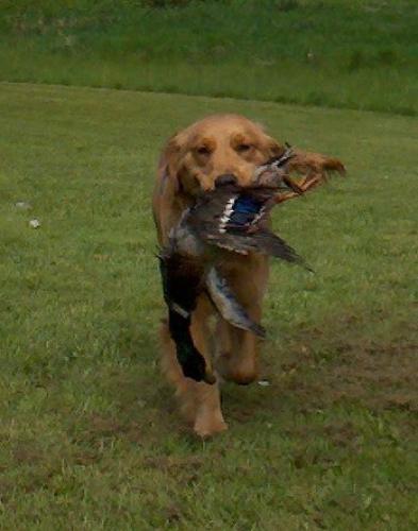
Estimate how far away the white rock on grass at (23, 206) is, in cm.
1647.5
